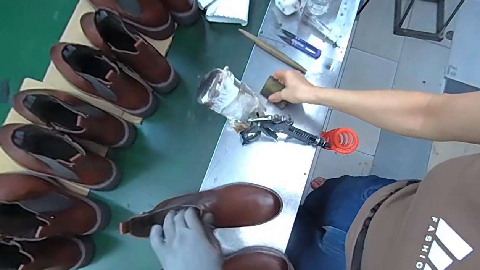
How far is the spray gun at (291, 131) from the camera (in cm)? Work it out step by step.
Edge pixels: (240, 137), (327, 141)
True size: about 19.3 cm
Apparent size = sqrt((327 - 240)^2 + (141 - 137)^2) = 87 px
Focal length: about 250 px
Distance from the camera = focal length * true size / apparent size = 250 * 19.3 / 87 = 55.5 cm
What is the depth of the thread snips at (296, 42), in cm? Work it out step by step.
Edge pixels: (278, 32), (320, 55)
True size: about 12.4 cm
Apparent size = sqrt((320 - 278)^2 + (55 - 32)^2) = 48 px
Distance from the camera = focal length * true size / apparent size = 250 * 12.4 / 48 = 64.6 cm
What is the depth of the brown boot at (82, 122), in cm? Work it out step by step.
Edge pixels: (14, 95), (136, 138)
True size: about 27.6 cm
Apparent size = sqrt((136 - 14)^2 + (138 - 95)^2) = 129 px
Distance from the camera = focal length * true size / apparent size = 250 * 27.6 / 129 = 53.5 cm
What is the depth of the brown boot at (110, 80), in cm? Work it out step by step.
Edge pixels: (50, 51), (157, 104)
True size: about 26.8 cm
Apparent size = sqrt((157 - 50)^2 + (104 - 51)^2) = 119 px
Distance from the camera = focal length * true size / apparent size = 250 * 26.8 / 119 = 56.3 cm
